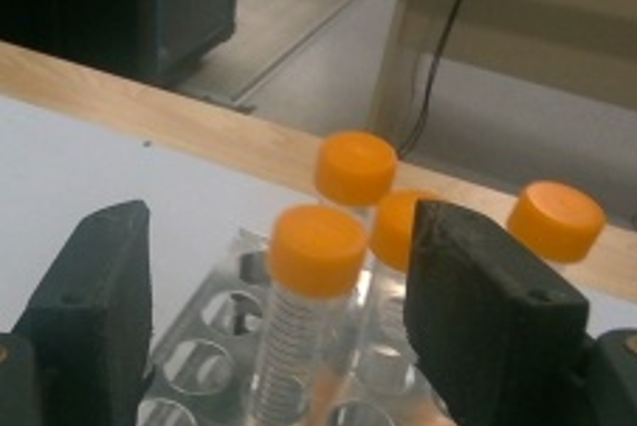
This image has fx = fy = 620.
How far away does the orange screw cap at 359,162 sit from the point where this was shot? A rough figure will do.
Around 16 centimetres.
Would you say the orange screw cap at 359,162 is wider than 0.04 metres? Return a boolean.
false
